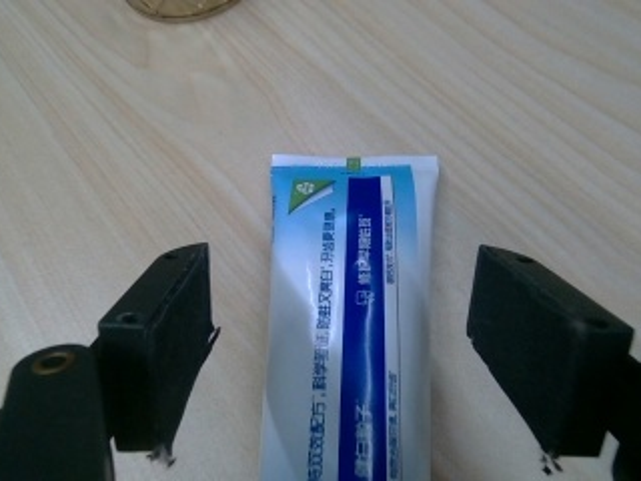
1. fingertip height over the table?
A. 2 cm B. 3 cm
B
